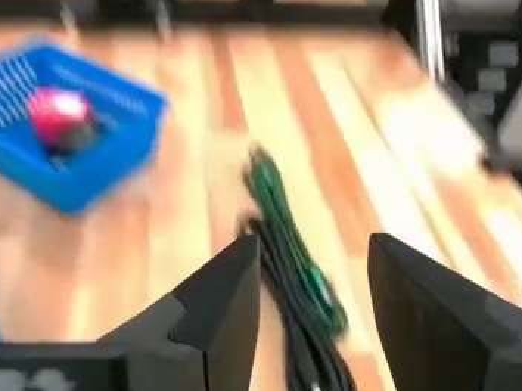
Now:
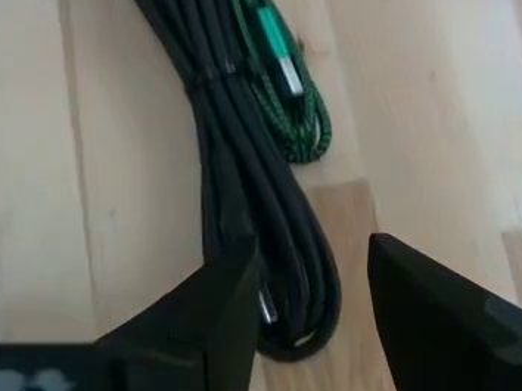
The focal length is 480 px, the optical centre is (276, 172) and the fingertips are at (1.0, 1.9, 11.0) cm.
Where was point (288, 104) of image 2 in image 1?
[327, 310]
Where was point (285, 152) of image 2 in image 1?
[326, 330]
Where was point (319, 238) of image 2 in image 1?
[345, 370]
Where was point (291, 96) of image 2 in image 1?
[328, 307]
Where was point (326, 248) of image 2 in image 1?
[349, 373]
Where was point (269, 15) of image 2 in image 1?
[316, 271]
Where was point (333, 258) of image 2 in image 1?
[353, 379]
